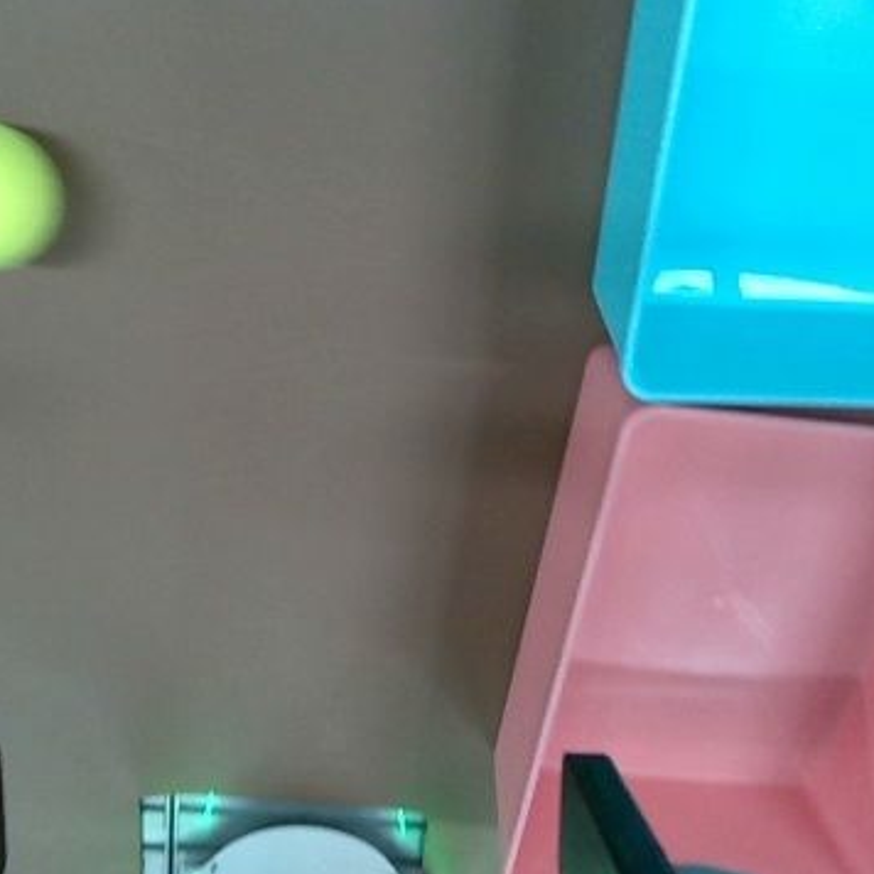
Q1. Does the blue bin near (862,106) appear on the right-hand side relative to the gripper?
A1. yes

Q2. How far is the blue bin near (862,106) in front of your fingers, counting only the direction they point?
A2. 11.3 inches

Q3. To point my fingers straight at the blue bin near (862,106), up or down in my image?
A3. up

